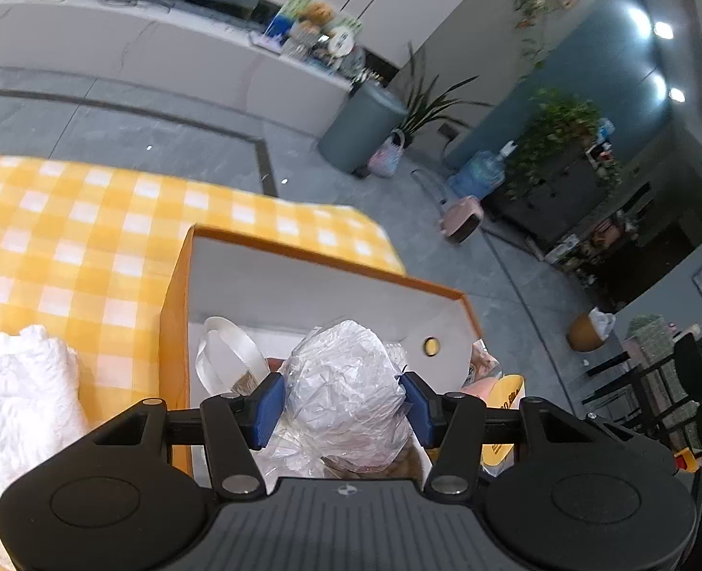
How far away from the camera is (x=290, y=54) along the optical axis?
51.69 inches

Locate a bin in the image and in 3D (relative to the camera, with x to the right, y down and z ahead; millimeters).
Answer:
(362, 126), at (49, -683, 1417)

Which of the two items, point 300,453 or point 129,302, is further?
point 129,302

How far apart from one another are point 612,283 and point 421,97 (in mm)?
4324

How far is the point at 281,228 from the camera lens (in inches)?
16.83

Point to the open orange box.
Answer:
(326, 259)

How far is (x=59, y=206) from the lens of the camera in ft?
0.830

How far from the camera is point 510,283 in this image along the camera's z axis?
201.9cm

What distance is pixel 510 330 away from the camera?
5.340 feet

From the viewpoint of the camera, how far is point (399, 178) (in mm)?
1930

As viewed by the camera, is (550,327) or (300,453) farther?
(550,327)

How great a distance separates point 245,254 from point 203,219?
0.164 metres

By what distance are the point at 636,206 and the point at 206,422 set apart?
5138 mm

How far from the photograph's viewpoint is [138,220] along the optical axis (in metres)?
0.307

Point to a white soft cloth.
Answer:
(16, 397)

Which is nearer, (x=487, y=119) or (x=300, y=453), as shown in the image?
(x=300, y=453)

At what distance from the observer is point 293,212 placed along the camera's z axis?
1.507 ft

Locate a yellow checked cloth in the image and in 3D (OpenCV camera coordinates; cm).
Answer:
(59, 226), at (-27.0, -5.8, 24.4)

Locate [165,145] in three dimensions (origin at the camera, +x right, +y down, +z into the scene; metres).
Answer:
(-0.622, -0.477, 1.012)

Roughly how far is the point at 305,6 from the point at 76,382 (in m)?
1.679

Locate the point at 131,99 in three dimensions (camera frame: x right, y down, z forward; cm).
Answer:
(-83.7, -72.2, 103.7)
